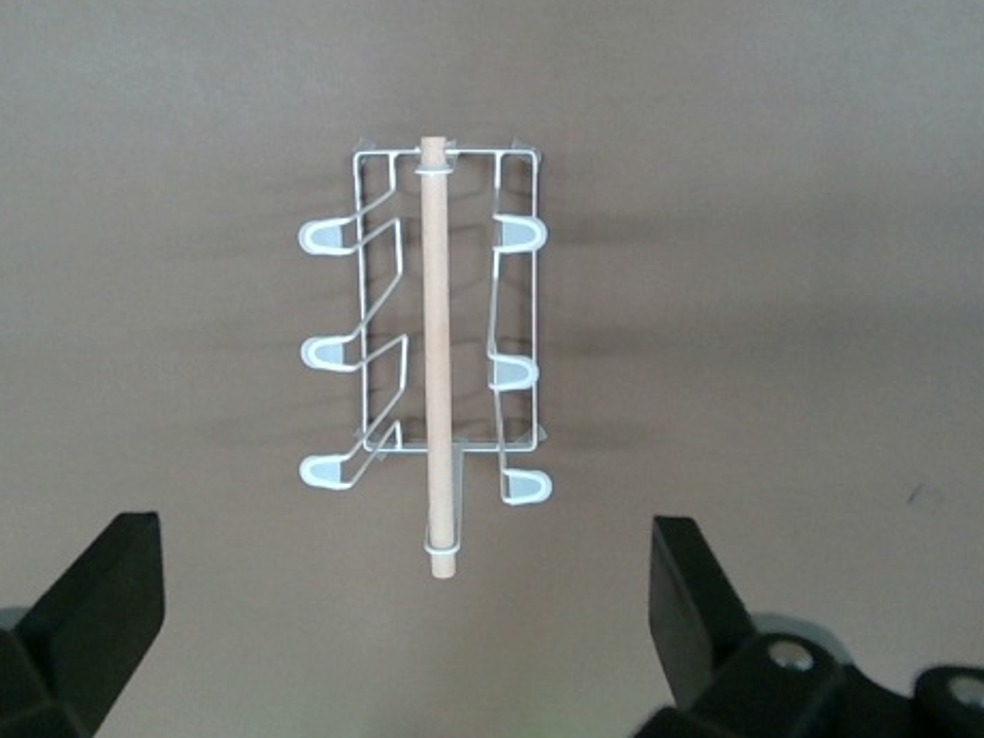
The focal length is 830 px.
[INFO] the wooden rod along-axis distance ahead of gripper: 27.9 centimeters.
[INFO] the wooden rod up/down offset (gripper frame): 9.4 centimeters up.
